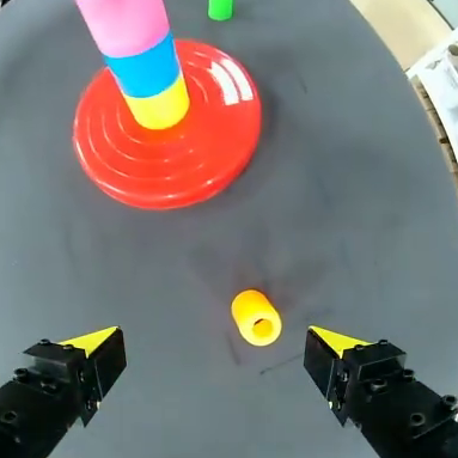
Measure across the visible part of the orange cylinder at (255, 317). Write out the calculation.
Real size ≈ 2.8 cm
Edge pixels: (237, 327), (274, 308)
Size in pixels = √((274 − 237)² + (327 − 308)²) = 42 px
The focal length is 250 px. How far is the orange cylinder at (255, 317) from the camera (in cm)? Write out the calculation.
Depth = focal length × real size / size in pixels = 250 × 2.8 / 42 = 16.7 cm
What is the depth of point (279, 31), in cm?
21.0
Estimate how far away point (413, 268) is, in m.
0.216
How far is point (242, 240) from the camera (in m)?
0.210
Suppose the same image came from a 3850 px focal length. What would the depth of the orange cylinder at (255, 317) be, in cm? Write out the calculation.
Depth = focal length × real size / size in pixels = 3850 × 2.8 / 42 = 256.7 cm
